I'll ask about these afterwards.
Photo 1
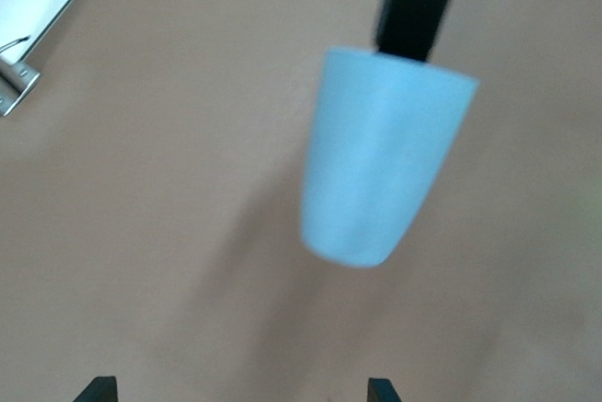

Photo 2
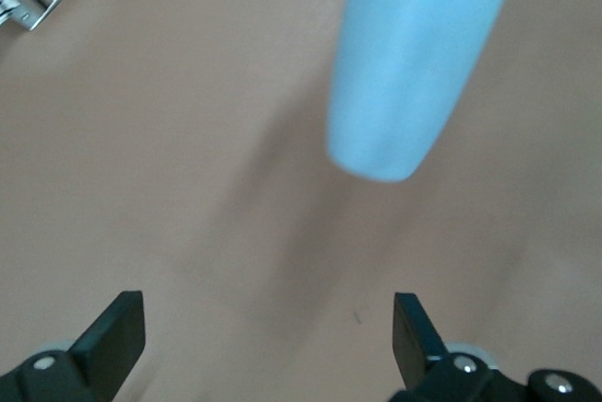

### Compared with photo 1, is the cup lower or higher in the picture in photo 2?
higher

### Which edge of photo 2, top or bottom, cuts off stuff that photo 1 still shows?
top

